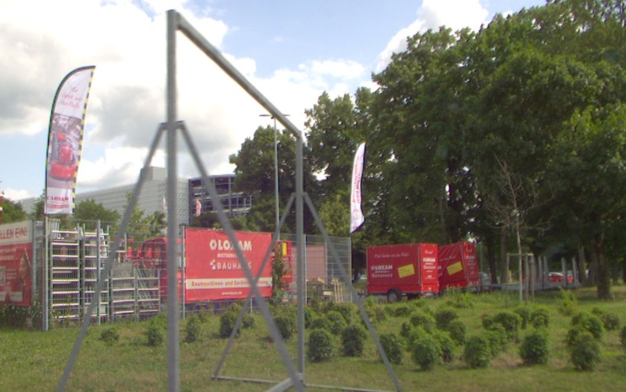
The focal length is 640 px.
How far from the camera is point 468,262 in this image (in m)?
29.2

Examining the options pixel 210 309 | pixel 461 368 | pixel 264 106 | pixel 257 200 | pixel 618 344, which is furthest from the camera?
pixel 257 200

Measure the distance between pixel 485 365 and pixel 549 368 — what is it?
90cm

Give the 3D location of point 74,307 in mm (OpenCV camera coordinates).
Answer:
(-5012, 2241, 12692)

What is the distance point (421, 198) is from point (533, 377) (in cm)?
5576

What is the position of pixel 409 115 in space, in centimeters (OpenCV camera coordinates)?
(834, -683, 6050)

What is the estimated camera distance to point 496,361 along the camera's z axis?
1001cm

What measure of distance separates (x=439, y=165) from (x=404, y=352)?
1805 inches

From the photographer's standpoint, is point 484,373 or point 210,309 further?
point 210,309

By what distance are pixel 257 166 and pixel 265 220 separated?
8142 millimetres

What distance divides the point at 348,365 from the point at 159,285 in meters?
7.05

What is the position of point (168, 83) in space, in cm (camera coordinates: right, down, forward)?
(-96, -72, 421)

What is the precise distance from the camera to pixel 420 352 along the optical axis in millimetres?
9032

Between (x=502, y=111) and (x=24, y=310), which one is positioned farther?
(x=502, y=111)

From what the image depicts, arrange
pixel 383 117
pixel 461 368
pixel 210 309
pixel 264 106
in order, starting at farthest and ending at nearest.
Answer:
pixel 383 117 > pixel 210 309 > pixel 461 368 > pixel 264 106

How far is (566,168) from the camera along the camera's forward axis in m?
28.8

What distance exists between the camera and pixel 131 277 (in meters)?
14.1

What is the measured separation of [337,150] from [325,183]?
13.0ft

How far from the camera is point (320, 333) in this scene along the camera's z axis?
9.78 metres

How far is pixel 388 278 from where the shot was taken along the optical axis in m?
27.4

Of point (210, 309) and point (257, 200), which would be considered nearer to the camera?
point (210, 309)

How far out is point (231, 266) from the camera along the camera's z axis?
16686mm

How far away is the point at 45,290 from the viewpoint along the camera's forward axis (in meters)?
12.1
